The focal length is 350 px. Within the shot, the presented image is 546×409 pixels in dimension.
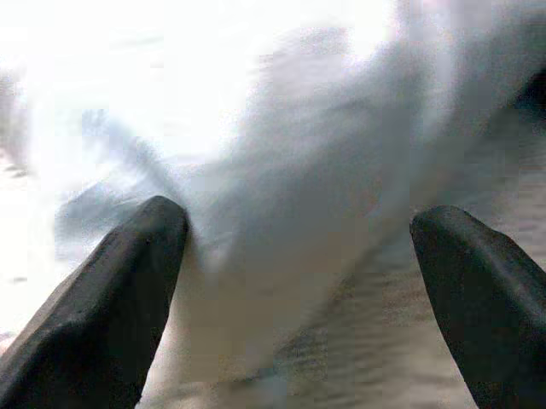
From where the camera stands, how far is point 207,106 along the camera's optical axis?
9.6 centimetres

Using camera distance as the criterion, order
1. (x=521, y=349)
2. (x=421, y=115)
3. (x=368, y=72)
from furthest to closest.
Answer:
(x=421, y=115)
(x=368, y=72)
(x=521, y=349)

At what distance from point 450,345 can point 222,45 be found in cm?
10.1

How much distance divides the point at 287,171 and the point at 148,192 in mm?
39

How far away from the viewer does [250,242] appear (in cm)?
9.9

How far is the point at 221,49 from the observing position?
10.3 cm

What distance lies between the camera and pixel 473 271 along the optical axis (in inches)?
2.86

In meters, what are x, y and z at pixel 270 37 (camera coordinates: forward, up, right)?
(0.111, 0.052, -0.002)

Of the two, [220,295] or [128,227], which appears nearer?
[128,227]

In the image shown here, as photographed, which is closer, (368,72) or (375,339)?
(368,72)

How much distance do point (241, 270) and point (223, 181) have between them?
28 mm

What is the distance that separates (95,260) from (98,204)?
0.037 meters

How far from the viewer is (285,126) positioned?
0.101 m

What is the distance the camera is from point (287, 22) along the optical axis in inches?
4.64

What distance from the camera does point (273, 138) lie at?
0.323ft

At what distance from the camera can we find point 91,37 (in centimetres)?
10.5

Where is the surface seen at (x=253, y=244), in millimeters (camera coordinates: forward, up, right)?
(101, -13, -6)

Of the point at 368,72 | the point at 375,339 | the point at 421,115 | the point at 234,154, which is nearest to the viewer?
the point at 234,154

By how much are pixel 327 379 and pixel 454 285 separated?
120 mm

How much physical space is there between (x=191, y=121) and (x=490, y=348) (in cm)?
8.6

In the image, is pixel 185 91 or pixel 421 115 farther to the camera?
pixel 421 115

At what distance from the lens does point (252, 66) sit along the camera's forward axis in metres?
0.103

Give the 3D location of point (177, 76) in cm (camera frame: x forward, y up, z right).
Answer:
(9.8, 3.5, -2.7)
